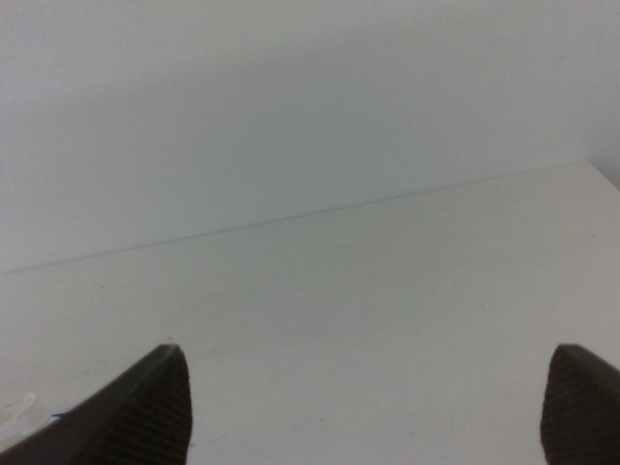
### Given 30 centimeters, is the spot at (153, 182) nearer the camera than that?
no

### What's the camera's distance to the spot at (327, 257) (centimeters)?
approximately 56.6 centimeters

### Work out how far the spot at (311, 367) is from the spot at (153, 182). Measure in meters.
approximately 0.335 meters

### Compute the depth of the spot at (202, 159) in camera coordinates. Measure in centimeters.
approximately 64.5 centimeters

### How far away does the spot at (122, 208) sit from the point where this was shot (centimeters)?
approximately 67.7 centimeters

